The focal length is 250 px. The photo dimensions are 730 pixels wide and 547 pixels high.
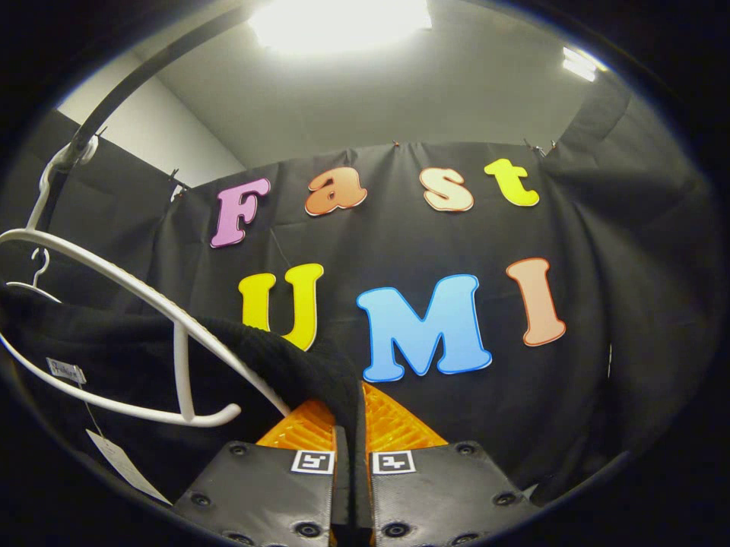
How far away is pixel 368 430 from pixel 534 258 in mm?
785

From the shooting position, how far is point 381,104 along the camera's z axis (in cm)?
174.4

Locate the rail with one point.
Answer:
(114, 99)

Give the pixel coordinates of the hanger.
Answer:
(135,288)

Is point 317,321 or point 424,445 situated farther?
point 317,321

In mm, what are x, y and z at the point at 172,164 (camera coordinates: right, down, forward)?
(-1662, -1109, 1424)

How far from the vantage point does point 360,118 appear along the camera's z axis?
1.919 metres

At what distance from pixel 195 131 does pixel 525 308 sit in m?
2.843

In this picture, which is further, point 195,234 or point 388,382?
point 195,234

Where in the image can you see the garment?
(91, 356)

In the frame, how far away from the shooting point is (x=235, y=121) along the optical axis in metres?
1.686

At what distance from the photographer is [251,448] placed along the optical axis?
0.056 metres

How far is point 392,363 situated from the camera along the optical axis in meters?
0.597

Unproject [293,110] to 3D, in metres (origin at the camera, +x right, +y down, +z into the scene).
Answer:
(-0.627, -1.720, 1.712)

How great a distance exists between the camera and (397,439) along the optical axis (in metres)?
0.076

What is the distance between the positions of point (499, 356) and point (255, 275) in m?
0.791

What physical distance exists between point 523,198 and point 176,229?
1466 millimetres

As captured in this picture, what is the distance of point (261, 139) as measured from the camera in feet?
6.692

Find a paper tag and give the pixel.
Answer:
[122,465]

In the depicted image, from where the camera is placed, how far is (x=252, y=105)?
1.529 metres

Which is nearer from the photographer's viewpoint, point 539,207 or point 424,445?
point 424,445
